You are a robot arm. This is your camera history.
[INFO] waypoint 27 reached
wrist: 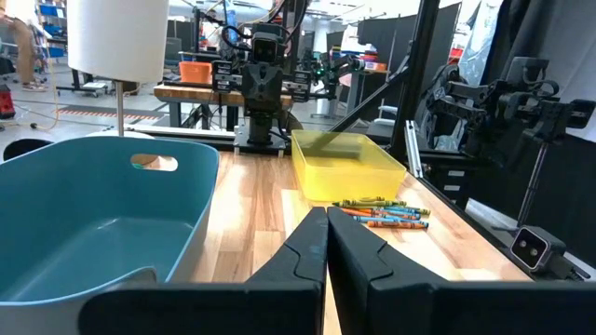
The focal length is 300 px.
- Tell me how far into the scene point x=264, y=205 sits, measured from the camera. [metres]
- Roughly 0.508 meters.
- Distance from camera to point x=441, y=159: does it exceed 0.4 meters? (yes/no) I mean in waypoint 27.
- Yes.
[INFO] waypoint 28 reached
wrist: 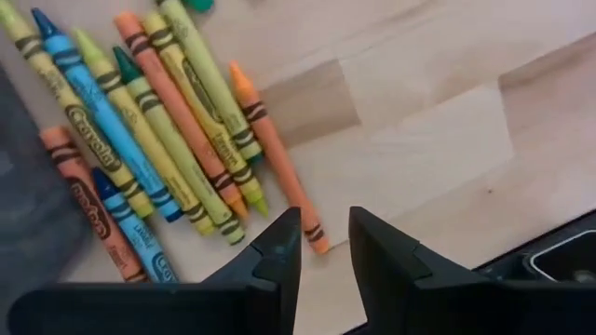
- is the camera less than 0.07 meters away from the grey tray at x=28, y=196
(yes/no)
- No.
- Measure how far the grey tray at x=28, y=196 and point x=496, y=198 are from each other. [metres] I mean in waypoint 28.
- Roughly 0.218 meters.
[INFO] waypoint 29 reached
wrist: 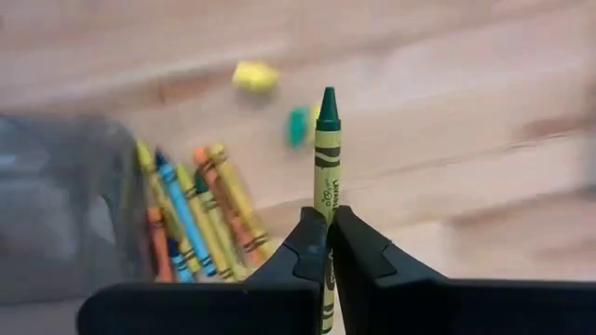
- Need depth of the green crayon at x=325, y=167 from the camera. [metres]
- Roughly 0.096 meters.
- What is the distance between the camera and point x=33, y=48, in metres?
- Roughly 0.172 meters.
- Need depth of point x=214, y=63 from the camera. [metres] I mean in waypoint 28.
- Roughly 0.120 meters.
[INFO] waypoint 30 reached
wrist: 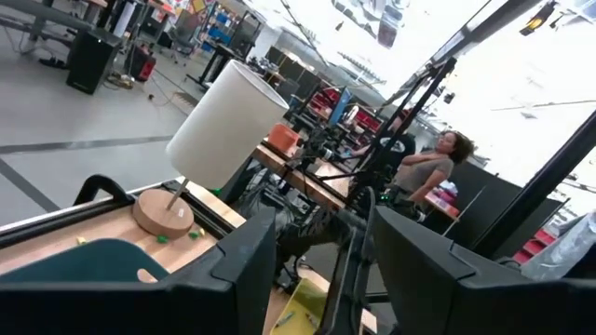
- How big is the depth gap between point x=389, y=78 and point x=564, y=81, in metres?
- Roughly 1.693 meters.
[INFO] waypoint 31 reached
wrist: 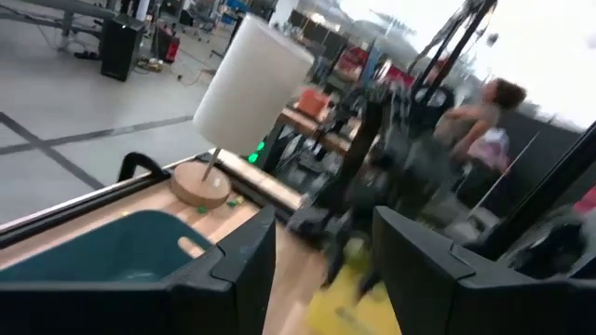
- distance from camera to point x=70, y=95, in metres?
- Roughly 2.552 meters.
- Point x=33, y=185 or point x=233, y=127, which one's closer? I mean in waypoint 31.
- Point x=233, y=127.
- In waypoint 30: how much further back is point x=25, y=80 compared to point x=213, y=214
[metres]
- Roughly 1.781 meters.
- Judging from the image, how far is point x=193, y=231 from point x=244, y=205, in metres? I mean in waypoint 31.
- Roughly 0.327 meters.
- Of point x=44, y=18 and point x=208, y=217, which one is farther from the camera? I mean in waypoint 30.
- Point x=44, y=18.
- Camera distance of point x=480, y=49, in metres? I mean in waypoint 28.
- Roughly 0.137 meters.
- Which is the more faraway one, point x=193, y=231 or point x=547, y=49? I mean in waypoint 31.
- Point x=547, y=49.
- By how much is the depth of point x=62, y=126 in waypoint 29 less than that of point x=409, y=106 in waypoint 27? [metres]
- 0.569 meters.
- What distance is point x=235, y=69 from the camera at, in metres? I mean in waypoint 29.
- Roughly 0.186 meters.
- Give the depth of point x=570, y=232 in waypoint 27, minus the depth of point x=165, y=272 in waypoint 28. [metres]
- 1.829 meters.
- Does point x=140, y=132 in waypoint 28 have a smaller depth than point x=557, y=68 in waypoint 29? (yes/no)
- Yes.
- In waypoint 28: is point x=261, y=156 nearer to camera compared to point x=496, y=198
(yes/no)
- Yes.
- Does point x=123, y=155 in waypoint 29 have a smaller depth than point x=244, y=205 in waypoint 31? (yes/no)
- Yes.
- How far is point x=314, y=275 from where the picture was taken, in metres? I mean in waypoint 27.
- Roughly 0.060 meters.
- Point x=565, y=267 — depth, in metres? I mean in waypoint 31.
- Roughly 1.739 meters.
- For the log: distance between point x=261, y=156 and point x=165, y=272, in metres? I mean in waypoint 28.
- Roughly 0.068 meters.
